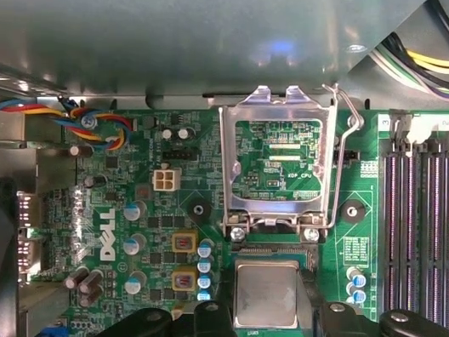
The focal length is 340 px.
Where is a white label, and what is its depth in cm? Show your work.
Pixel: (107, 254)
Edges: (107, 213), (107, 260)
Size in the image = 260 - 213 = 47 px
Physical size ≈ 2.4 cm
Distance from the camera = focal length · physical size / size in the image = 340 · 2.4 / 47 = 17.4 cm
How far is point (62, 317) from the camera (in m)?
0.17
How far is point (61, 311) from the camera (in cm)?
16.1
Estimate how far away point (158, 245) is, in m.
0.17
